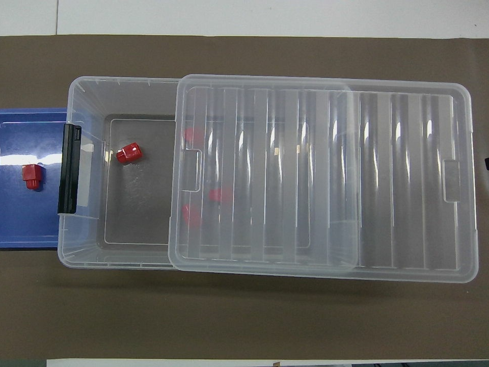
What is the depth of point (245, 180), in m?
0.751
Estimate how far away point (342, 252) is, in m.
0.659
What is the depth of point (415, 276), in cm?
64.5
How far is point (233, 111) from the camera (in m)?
0.697
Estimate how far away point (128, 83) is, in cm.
88.2
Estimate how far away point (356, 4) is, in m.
0.913
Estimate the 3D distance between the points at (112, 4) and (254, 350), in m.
0.935
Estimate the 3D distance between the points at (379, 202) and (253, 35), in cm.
52.0
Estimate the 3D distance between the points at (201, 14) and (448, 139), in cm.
64.2
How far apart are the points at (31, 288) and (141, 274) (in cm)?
25.9
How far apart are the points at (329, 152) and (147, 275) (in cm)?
49.6
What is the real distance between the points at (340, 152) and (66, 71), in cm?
68.7
